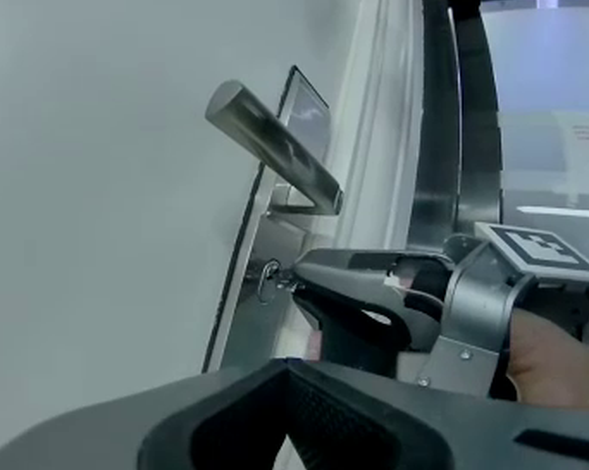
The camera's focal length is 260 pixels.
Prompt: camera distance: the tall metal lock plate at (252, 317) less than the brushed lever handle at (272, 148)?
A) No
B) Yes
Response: A) No

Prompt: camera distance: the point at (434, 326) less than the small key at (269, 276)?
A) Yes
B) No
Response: A) Yes

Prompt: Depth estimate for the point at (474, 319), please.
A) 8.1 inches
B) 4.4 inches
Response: B) 4.4 inches

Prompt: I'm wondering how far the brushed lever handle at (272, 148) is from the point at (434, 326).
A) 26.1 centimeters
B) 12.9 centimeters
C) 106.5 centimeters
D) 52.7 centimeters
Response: B) 12.9 centimeters

